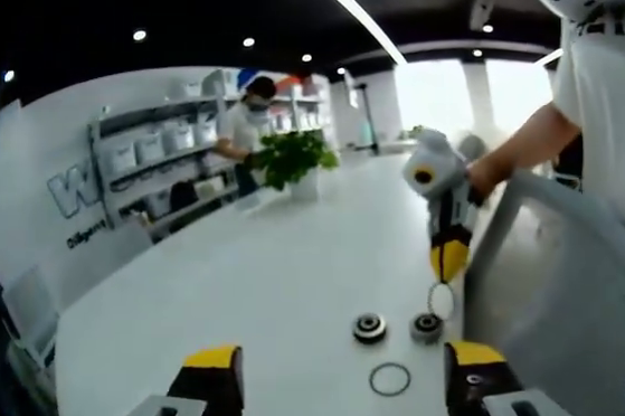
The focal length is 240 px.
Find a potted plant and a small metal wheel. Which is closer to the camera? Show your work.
Potted plant: pixel (291, 157), depth ≈ 87.4 cm
Small metal wheel: pixel (370, 328), depth ≈ 27.5 cm
Comparison: 27.5 < 87.4
Closer to the camera: small metal wheel
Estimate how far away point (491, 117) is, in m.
3.588
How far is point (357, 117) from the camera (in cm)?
456.9
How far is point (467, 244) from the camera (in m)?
0.248
